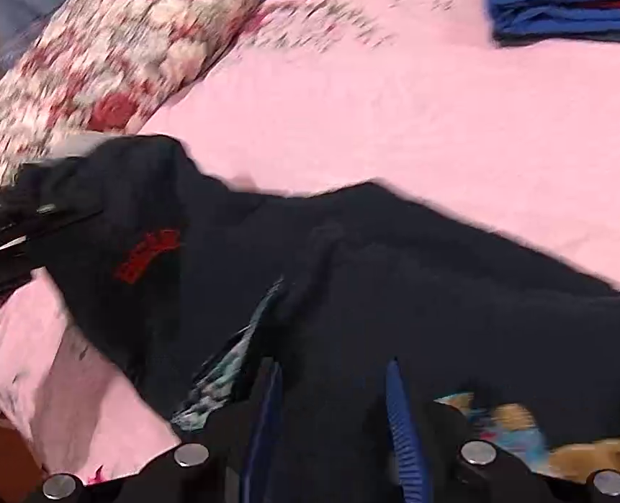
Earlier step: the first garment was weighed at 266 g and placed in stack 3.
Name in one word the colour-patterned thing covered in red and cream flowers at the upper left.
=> Fabric
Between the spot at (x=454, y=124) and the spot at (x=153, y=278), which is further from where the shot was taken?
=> The spot at (x=454, y=124).
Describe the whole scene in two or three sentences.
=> A dark garment with a small red design and a colourful print lies across a pink sheet, with the gripper's two blue fingers in front of it. Another dark gripper-like object is at the left edge, near the garment. Floral fabric is at the upper left and a folded blue item is at the upper right.
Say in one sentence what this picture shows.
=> A gripper with blue ridged fingers is over a dark garment spread on a pink sheet.
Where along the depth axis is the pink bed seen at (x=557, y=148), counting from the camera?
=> 9.8 in.
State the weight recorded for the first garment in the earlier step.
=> 266 g
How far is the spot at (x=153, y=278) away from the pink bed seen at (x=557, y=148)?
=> 10.4 in.
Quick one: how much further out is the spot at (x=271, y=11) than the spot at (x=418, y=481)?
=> 23.6 in.
